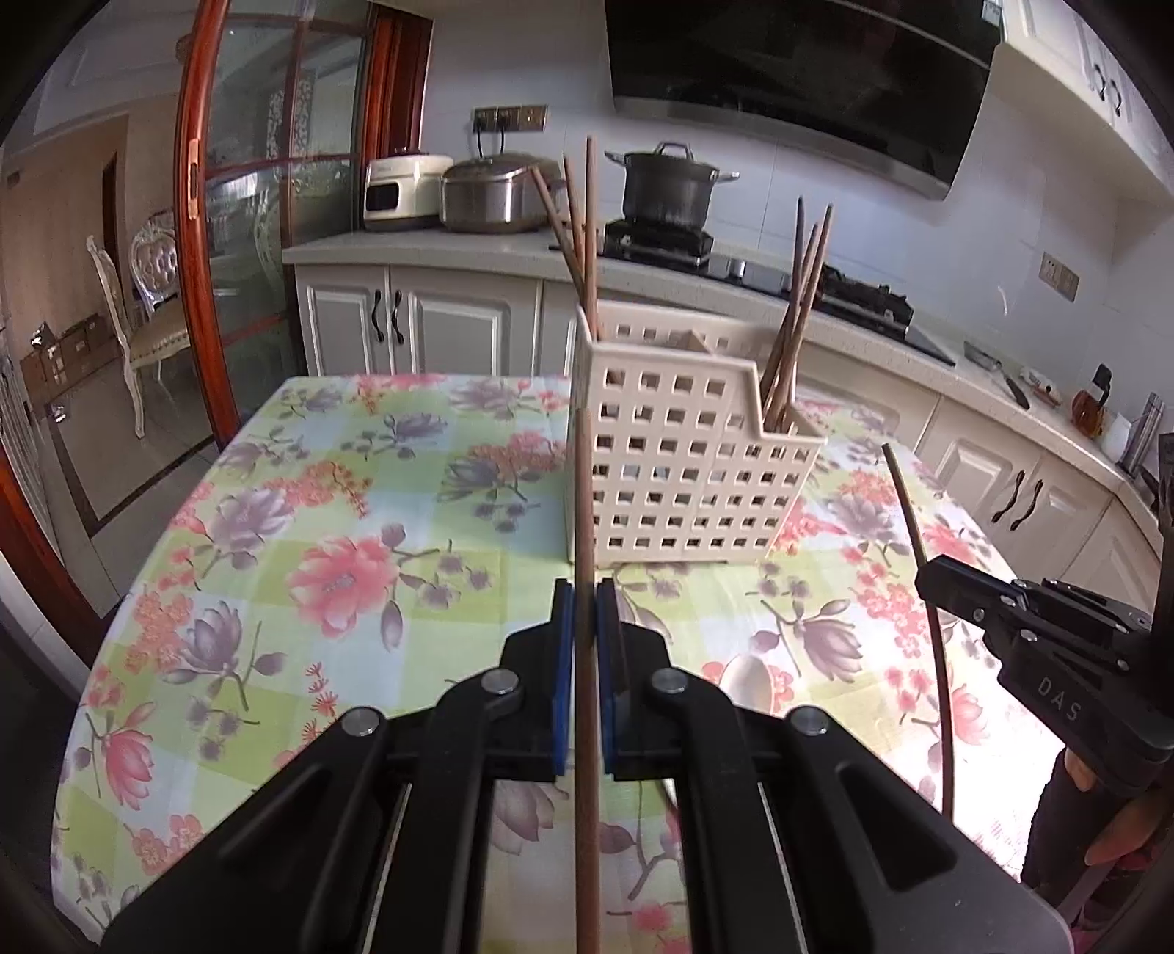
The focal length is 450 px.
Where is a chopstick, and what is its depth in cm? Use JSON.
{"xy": [780, 398], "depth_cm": 26.7}
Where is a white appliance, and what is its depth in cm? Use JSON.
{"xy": [401, 194], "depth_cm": 94.6}
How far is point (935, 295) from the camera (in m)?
0.914
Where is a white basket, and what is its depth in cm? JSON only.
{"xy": [690, 478], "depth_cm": 25.2}
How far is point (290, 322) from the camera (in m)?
1.190
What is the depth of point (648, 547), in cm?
28.1
